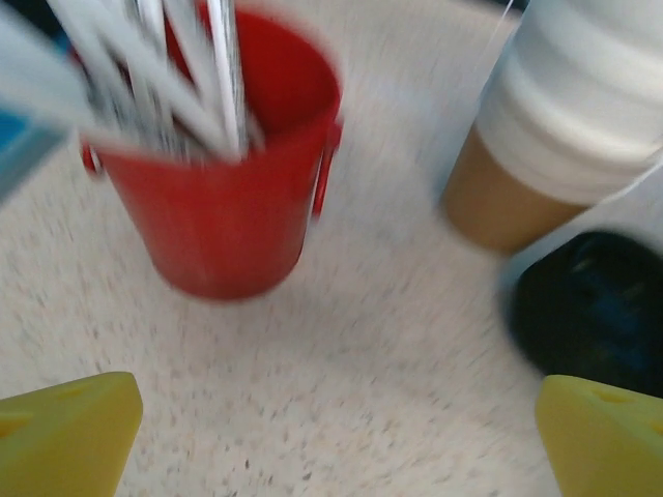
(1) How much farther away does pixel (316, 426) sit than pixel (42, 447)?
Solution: The gap is 5.3 inches.
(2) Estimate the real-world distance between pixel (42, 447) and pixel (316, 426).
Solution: Somewhere around 5.9 inches.
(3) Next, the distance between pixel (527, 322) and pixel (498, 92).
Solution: roughly 4.6 inches
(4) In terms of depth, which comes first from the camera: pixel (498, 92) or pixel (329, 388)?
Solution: Pixel (498, 92) is closest.
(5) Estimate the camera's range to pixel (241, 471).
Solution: Looks like 7.3 inches.
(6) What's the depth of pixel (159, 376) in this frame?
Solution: It's 7.9 inches away.
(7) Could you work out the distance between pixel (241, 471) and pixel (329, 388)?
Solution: Just about 2.2 inches.
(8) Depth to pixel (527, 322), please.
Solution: I'd say 8.4 inches.
